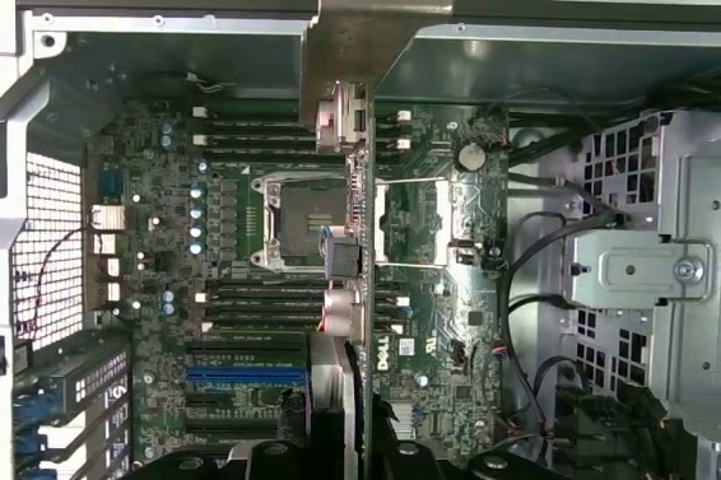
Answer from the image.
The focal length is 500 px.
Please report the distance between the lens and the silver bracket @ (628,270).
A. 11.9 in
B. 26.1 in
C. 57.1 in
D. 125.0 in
A
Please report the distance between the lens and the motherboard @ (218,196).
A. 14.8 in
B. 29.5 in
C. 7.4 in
A
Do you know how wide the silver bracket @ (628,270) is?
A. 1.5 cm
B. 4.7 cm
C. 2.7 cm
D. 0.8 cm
B
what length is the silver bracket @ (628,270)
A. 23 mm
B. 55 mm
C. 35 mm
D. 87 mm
D
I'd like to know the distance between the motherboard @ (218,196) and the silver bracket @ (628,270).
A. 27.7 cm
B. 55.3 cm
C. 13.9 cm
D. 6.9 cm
A
